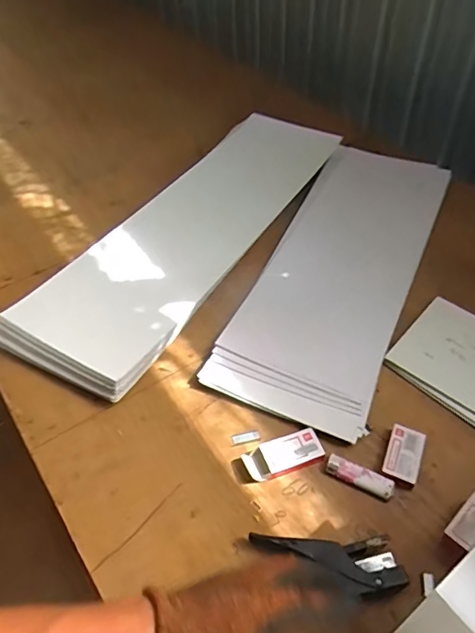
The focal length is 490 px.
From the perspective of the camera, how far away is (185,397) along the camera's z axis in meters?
0.631

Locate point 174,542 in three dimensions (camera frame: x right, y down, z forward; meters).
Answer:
(-0.066, 0.237, 0.507)

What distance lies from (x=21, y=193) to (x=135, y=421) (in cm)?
60.5

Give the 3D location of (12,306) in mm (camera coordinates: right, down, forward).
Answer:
(-321, -15, 691)

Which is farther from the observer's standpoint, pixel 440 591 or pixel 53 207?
pixel 53 207

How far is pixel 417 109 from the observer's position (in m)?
1.143

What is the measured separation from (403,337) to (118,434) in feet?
1.347

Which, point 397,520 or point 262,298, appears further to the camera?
point 262,298

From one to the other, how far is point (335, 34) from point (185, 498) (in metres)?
1.120

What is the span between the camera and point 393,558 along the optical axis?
1.580 ft

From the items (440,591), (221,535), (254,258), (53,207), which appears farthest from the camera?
(53,207)

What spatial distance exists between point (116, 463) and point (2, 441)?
127.9 centimetres

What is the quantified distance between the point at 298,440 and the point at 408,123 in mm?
914

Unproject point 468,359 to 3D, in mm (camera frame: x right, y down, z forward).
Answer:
(317, 59, 667)

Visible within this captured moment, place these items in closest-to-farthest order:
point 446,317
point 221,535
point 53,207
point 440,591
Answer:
point 440,591 → point 221,535 → point 446,317 → point 53,207

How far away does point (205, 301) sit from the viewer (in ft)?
2.420

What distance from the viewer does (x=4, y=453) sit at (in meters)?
1.644

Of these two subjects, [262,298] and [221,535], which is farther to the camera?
[262,298]

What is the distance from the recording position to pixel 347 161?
0.988 m

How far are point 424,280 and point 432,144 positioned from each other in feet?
1.782

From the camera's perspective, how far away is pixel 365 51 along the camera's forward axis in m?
1.137

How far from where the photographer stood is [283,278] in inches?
30.41

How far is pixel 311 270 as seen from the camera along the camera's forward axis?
790mm
